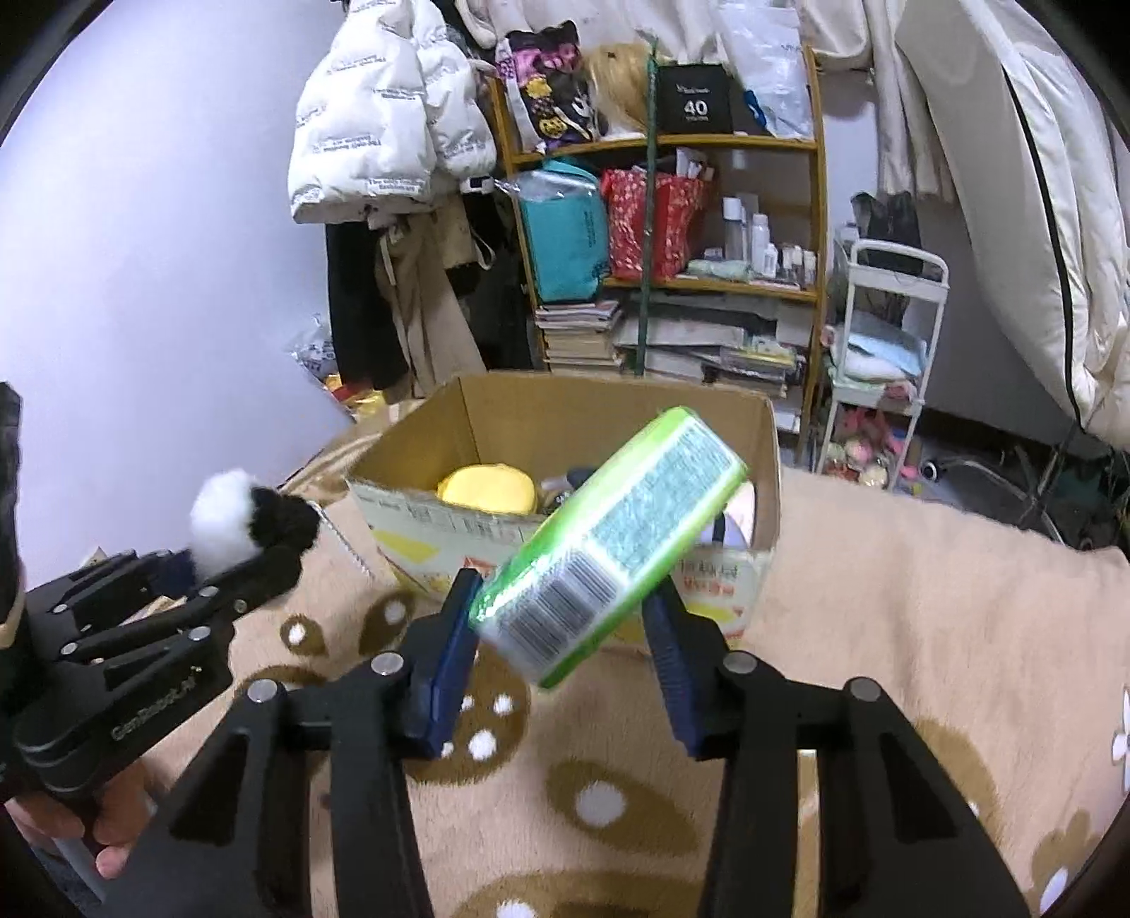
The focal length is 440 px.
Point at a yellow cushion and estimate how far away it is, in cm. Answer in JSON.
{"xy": [488, 486], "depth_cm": 32.7}
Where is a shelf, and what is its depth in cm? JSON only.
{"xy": [736, 142], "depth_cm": 62.1}
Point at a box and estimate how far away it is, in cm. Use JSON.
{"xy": [423, 444], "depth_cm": 31.7}
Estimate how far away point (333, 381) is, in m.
1.06
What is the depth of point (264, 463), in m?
1.07
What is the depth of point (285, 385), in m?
1.06
